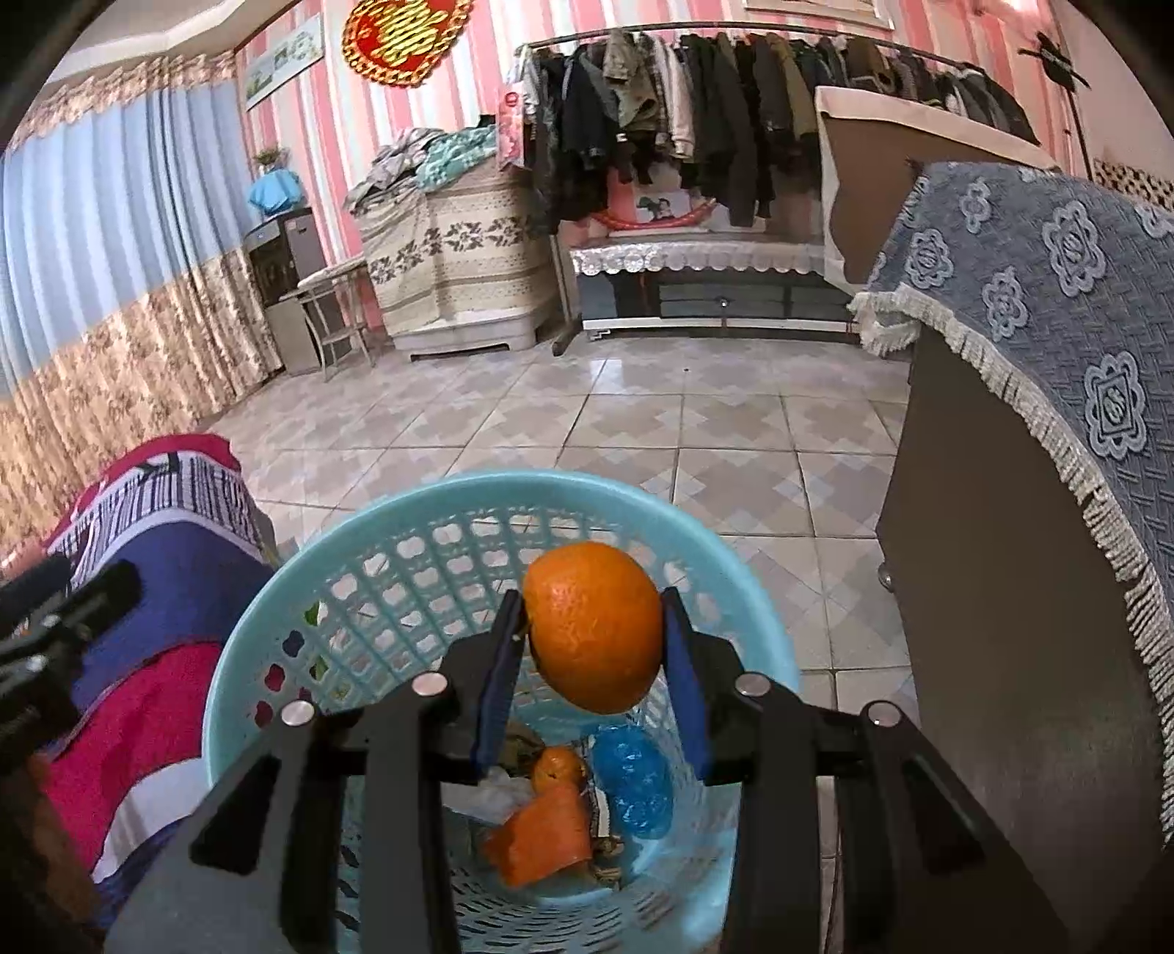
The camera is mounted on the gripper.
- Up or down in the image: which way must the orange snack bag at pixel [544, 839] move to reach the light blue plastic basket at pixel [417, 571]?
- Up.
- Quick check: is the round orange fruit at pixel [593, 604] more than 50 mm wide?
- Nope.
- If the orange snack bag at pixel [544, 839] stays put, does the round orange fruit at pixel [593, 604] need a nudge closer to the camera or farther from the camera to meet it?
- Farther.
- For moving the orange snack bag at pixel [544, 839] to the round orange fruit at pixel [593, 604], state the direction in the image: up or down.
- Up.
- Is the round orange fruit at pixel [593, 604] a place that the light blue plastic basket at pixel [417, 571] reaches by moving closer to the camera or farther from the camera?
- Closer.
